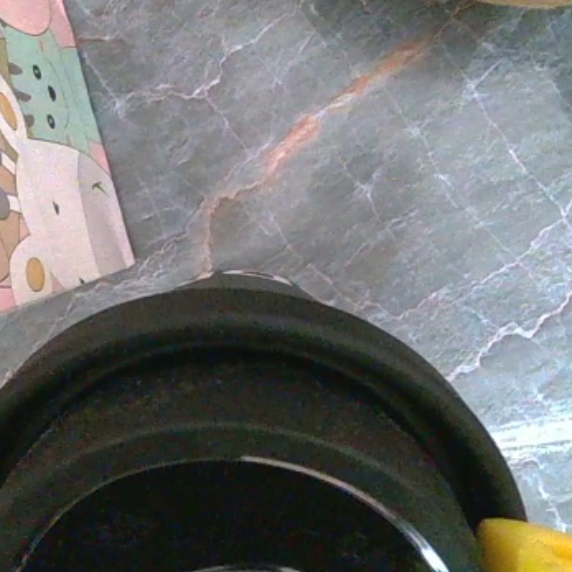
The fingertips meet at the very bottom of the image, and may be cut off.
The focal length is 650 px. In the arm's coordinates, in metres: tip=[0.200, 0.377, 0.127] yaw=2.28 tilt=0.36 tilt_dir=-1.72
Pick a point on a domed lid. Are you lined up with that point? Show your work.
Domed lid: at (221, 464)
Where the gripper would land: (230, 550)
Offset right in the picture ≈ 0.003 m
Offset up in the picture ≈ 0.020 m
Picture right, in the arm's axes = (cos(yaw), sin(yaw)) = (cos(2.28), sin(2.28)) = (-0.651, 0.759)
Picture up, in the arm's axes = (-sin(yaw), cos(yaw)) = (-0.759, -0.651)
Move = offset right × picture right + offset up × picture up = 0.003 × (-0.651, 0.759) + 0.020 × (-0.759, -0.651) = (-0.017, -0.011) m
New position = tip + move = (0.200, 0.377) + (-0.017, -0.011) = (0.183, 0.366) m
Length of the move = √((-0.017)² + (-0.011)²) = 0.02025 m
Lined up (within 0.02 m)? 0.02025 ≥ 0.02, so no
